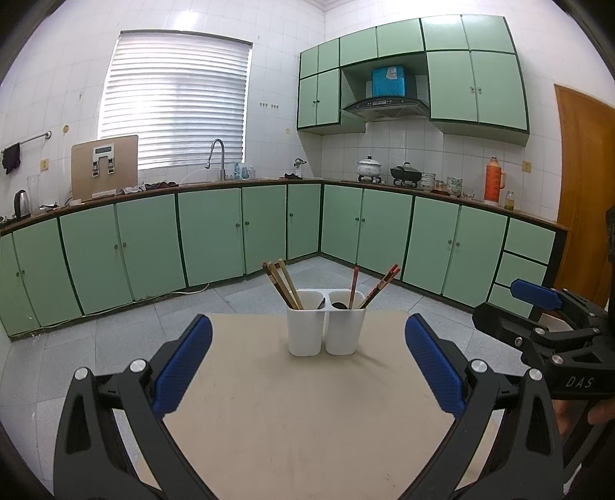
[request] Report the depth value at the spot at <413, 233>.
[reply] Roughly 5.4ft.
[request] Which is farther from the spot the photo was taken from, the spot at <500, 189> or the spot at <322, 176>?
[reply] The spot at <322, 176>.
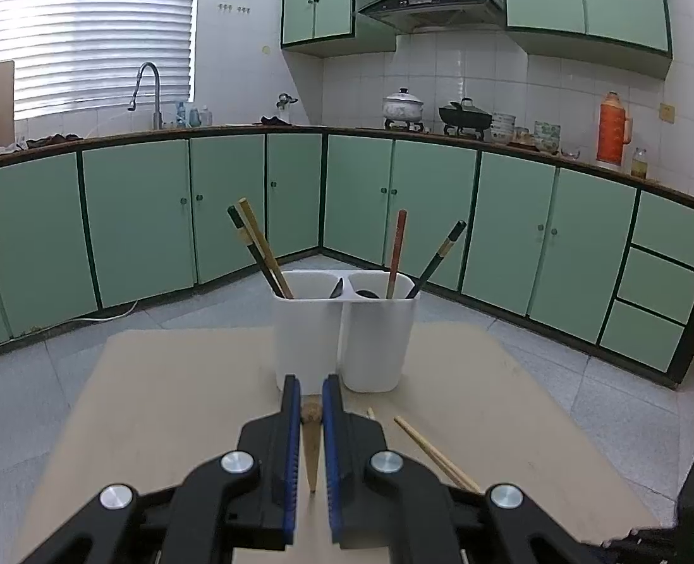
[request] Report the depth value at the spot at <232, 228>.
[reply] Roughly 6.0ft.
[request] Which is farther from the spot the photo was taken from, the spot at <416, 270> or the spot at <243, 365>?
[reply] The spot at <416, 270>.
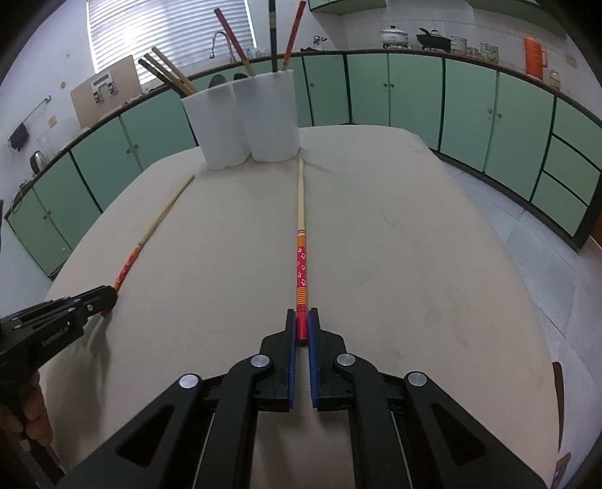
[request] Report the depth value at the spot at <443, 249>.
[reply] Roughly 0.5ft.
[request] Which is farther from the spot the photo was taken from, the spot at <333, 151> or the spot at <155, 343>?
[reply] The spot at <333, 151>.
